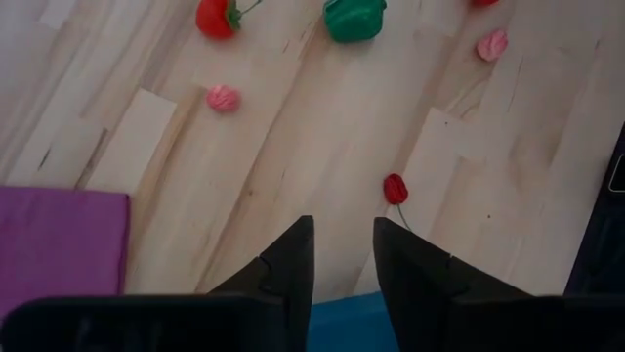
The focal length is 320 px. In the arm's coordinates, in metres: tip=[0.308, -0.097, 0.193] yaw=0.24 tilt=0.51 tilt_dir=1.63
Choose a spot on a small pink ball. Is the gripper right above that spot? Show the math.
Small pink ball: at (225, 96)
Going straight down, the gripper lands at: (305, 231)
Gap right in the picture ≈ -0.077 m
Gap up in the picture ≈ 0.126 m
Picture right, in the arm's axes = (cos(yaw), sin(yaw)) = (cos(0.24), sin(0.24)) = (0.971, 0.238)
Picture up, in the arm's axes = (-sin(yaw), cos(yaw)) = (-0.238, 0.971)
Move = gap right · picture right + gap up · picture up = -0.077 · (0.971, 0.238) + 0.126 · (-0.238, 0.971) = (-0.105, 0.104) m
Target = tip + move = (0.308, -0.097) + (-0.105, 0.104) = (0.203, 0.007) m
Length of the move = √((-0.105)² + 0.104²) = 0.148 m
Lined up (within 0.02 m)? 0.148 ≥ 0.02, so no
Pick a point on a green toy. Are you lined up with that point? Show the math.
Green toy: at (353, 16)
Going straight down, the gripper lands at: (305, 231)
Gap right in the picture ≈ 0.041 m
Gap up in the picture ≈ 0.196 m
Picture right, in the arm's axes = (cos(yaw), sin(yaw)) = (cos(0.24), sin(0.24)) = (0.971, 0.238)
Picture up, in the arm's axes = (-sin(yaw), cos(yaw)) = (-0.238, 0.971)
Move = gap right · picture right + gap up · picture up = 0.041 · (0.971, 0.238) + 0.196 · (-0.238, 0.971) = (-0.007, 0.200) m
Target = tip + move = (0.308, -0.097) + (-0.007, 0.200) = (0.301, 0.103) m
Length of the move = √((-0.007)² + 0.200²) = 0.200 m
Lined up (within 0.02 m)? 0.200 ≥ 0.02, so no
